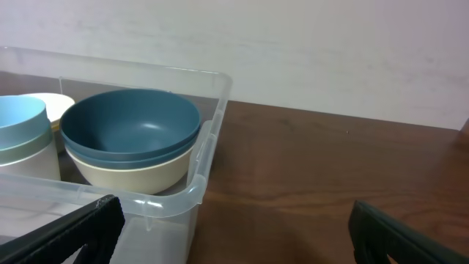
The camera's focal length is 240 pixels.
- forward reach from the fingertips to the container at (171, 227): 13.7 centimeters
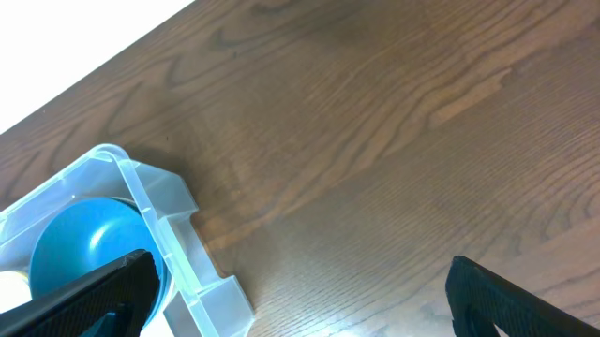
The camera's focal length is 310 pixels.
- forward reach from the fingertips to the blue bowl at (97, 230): 24.1 centimeters
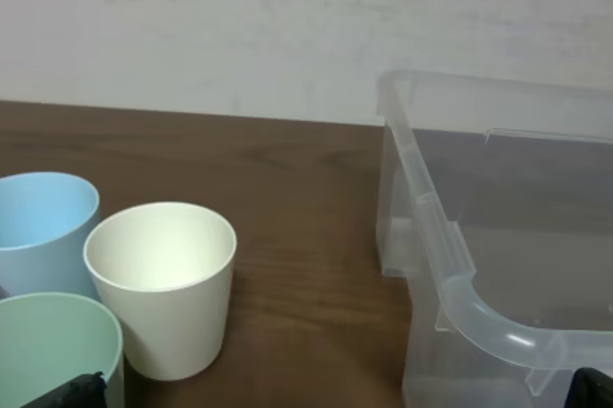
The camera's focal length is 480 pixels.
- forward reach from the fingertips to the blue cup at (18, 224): 19.5 centimeters
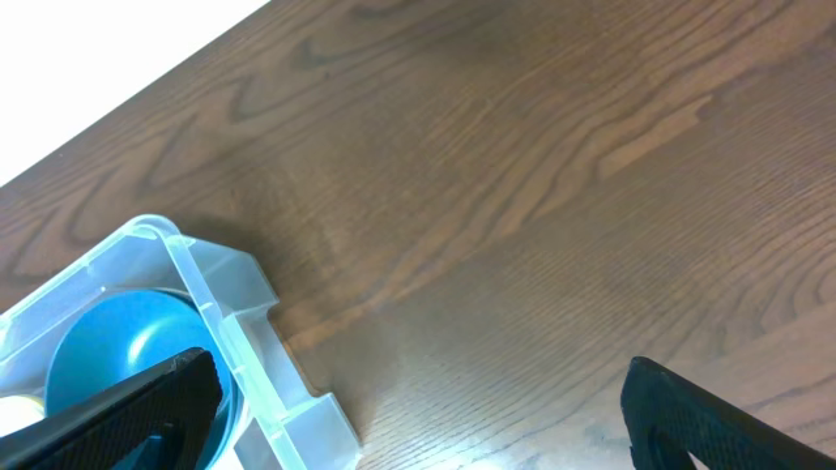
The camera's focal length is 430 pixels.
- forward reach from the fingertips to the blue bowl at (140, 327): 24.5 centimeters
